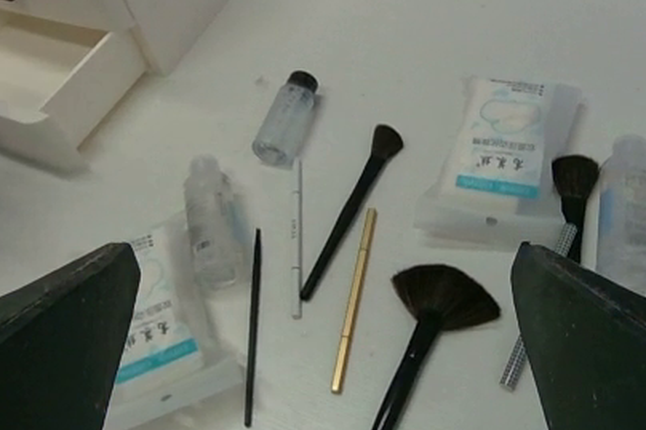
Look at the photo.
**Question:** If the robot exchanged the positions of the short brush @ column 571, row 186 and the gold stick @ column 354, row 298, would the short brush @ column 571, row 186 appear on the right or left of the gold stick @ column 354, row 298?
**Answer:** left

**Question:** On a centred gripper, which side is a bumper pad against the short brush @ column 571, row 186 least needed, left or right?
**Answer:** left

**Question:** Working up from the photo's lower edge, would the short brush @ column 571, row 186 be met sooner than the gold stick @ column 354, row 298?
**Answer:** no

